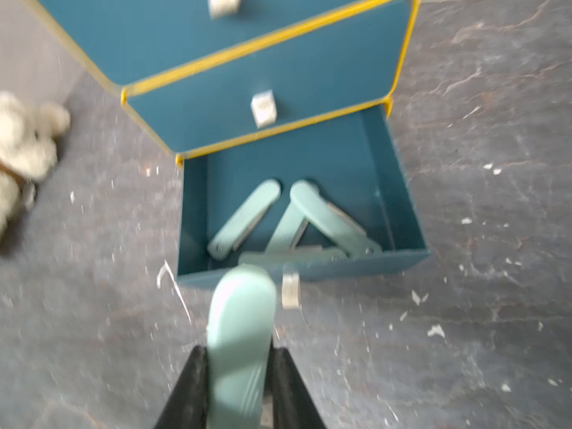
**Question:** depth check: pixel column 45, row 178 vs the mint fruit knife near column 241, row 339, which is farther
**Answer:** pixel column 45, row 178

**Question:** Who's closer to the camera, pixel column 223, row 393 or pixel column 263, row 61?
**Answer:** pixel column 223, row 393

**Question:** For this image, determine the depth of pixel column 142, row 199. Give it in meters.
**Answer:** 0.313

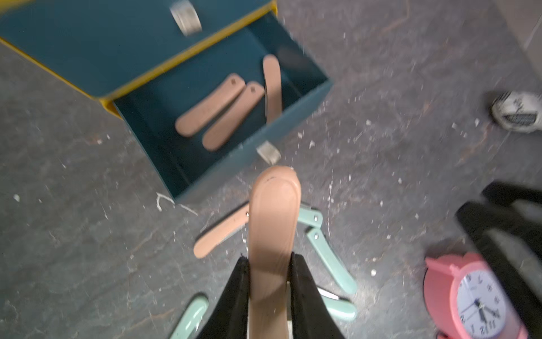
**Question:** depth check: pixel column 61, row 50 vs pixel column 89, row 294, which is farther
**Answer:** pixel column 89, row 294

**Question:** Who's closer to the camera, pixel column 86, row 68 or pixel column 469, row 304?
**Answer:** pixel column 86, row 68

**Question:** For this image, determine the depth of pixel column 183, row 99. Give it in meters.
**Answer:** 0.242

